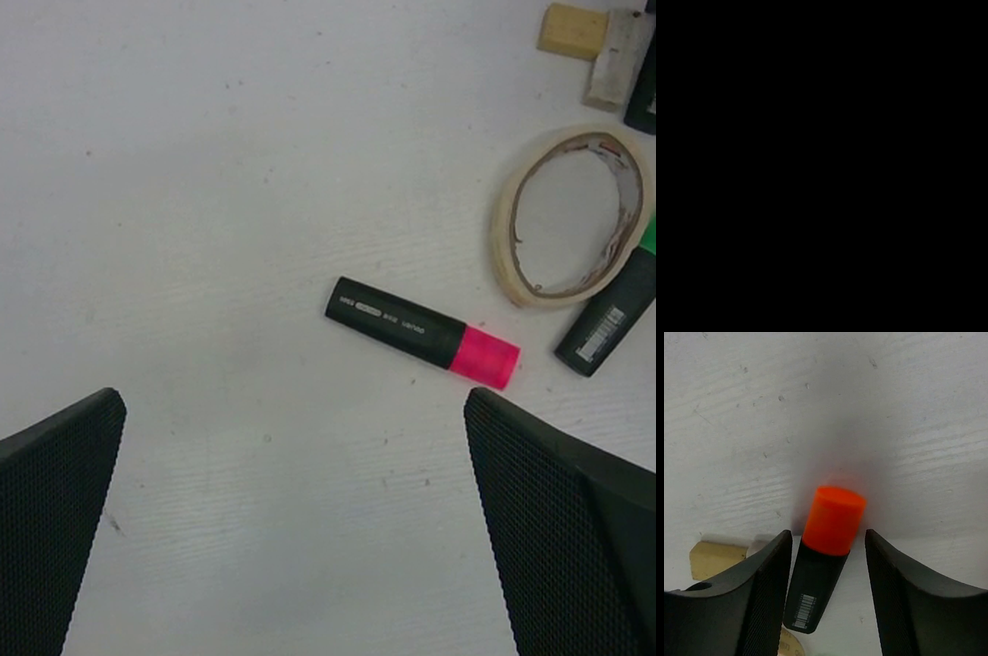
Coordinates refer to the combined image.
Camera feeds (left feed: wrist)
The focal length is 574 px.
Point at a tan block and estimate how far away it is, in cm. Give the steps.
Pixel: (570, 30)
Edge pixels: (542, 25), (604, 38)
Size in the image = sqrt((604 - 542)**2 + (38 - 25)**2) = 63 px
Real size ~ 3.5 cm
Depth = focal length * real size / size in the image = 574 * 3.5 / 63 = 31.9 cm
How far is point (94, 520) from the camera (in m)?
0.132
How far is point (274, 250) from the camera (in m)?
0.320
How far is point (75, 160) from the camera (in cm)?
32.2
